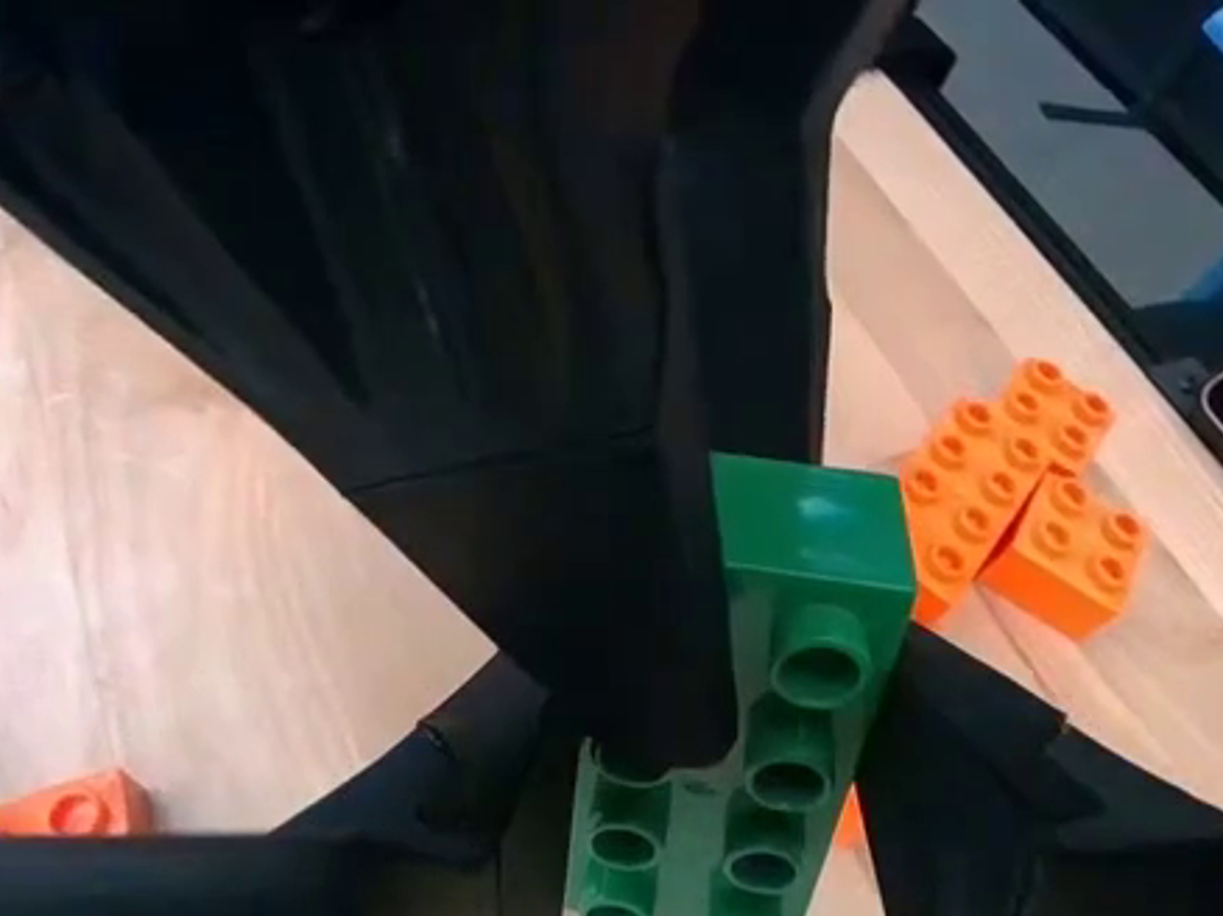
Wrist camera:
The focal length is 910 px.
<question>Would a person facing the camera see the green block at [705, 839] to the right of the orange brick at [1065, 562]?</question>
<answer>yes</answer>
<question>Should a gripper that must stay clear of the green block at [705, 839] avoid moving right from the orange brick at [1065, 562], as seen by the camera?</question>
<answer>no</answer>
<question>If the gripper ignored the item closer to the image's bottom edge, which of the orange brick at [1065, 562] or the green block at [705, 839] would it pick?</question>
<answer>the orange brick</answer>
